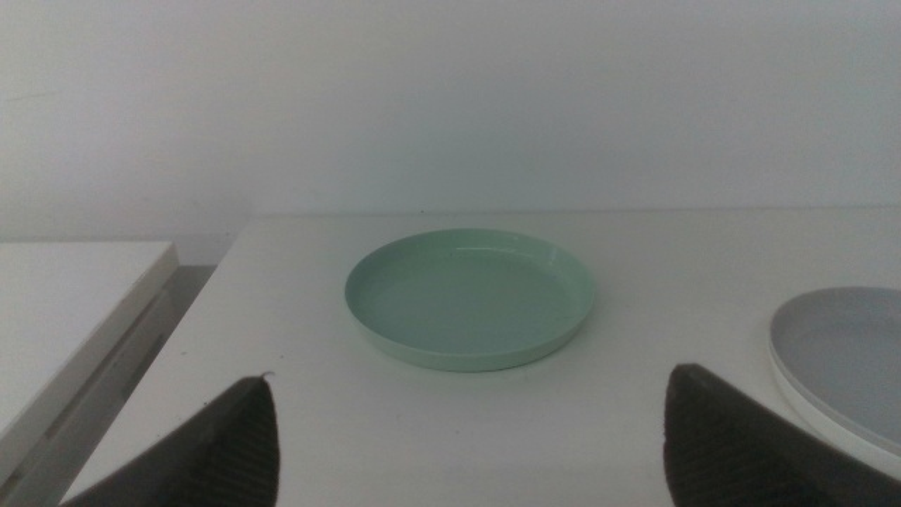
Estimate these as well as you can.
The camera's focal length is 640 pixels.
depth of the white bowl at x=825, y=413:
34 centimeters
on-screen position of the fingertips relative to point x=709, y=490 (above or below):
above
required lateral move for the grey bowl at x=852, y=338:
right
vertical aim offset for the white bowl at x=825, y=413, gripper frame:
13 centimeters down
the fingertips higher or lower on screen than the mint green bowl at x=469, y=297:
lower
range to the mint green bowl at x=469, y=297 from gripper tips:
36 centimeters
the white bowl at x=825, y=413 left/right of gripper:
right
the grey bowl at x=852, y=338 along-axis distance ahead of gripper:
27 centimeters
